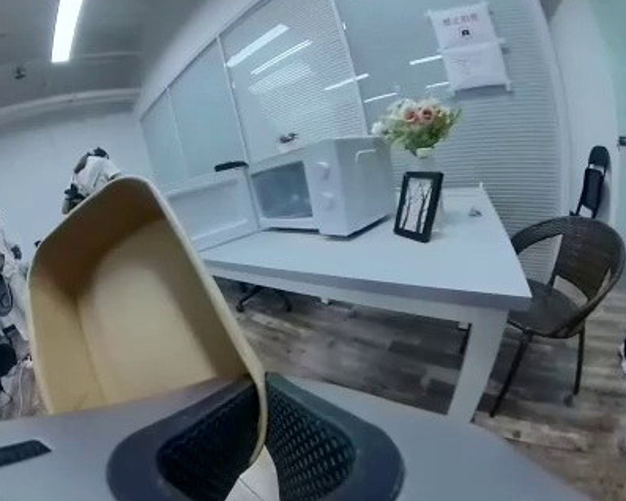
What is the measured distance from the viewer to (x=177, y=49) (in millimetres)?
1882

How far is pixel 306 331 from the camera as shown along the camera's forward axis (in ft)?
4.775

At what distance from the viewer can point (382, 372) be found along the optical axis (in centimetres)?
108.2

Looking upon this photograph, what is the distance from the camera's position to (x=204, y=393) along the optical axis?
0.078m

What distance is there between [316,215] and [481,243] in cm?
40.4

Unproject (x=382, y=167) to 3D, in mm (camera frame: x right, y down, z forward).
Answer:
(213, -247, 708)

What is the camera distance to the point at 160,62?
207.3 cm

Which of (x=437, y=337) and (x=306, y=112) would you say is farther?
(x=306, y=112)

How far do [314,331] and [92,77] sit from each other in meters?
4.139

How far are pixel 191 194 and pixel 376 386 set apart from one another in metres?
1.117

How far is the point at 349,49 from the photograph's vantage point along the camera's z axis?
4.172 feet

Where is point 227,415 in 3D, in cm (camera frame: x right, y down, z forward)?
(-2.9, 6.2, 7.4)

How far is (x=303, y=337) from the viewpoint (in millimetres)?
1409

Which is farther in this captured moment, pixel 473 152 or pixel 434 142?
pixel 473 152

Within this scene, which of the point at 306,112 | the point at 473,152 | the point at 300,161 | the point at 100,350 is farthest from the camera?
the point at 306,112

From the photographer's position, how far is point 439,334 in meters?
1.241

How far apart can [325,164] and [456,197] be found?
0.636 meters
